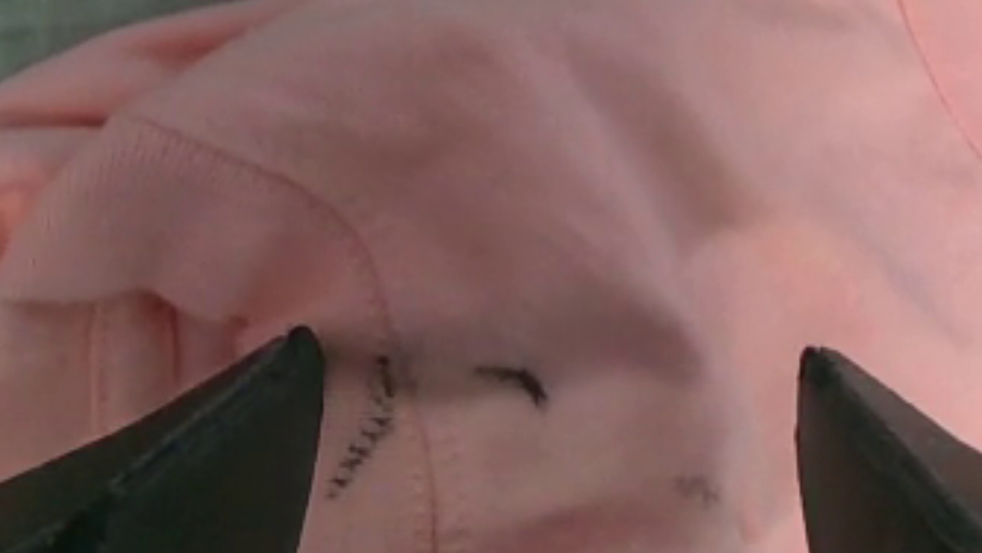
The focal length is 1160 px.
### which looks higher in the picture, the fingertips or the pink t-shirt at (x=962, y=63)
The pink t-shirt at (x=962, y=63)

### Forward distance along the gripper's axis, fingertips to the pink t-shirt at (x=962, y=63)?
7.9 centimetres

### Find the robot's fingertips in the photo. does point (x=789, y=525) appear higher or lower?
Lower

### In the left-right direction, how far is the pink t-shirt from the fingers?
Right by 7.2 centimetres

